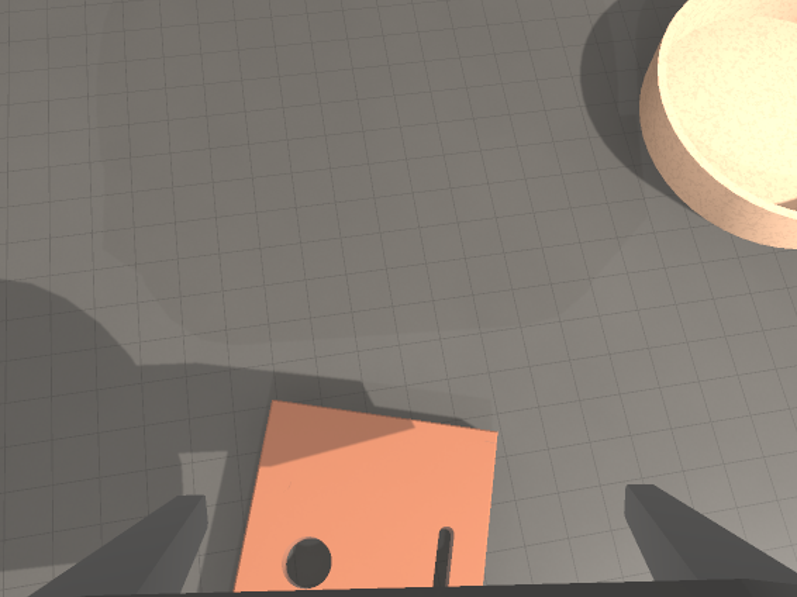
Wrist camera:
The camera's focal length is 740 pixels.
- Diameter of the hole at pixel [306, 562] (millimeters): 13
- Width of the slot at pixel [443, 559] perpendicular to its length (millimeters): 4
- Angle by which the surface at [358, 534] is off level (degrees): 0
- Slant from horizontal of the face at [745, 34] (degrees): 0
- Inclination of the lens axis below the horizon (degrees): 69
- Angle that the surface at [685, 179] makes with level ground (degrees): 88
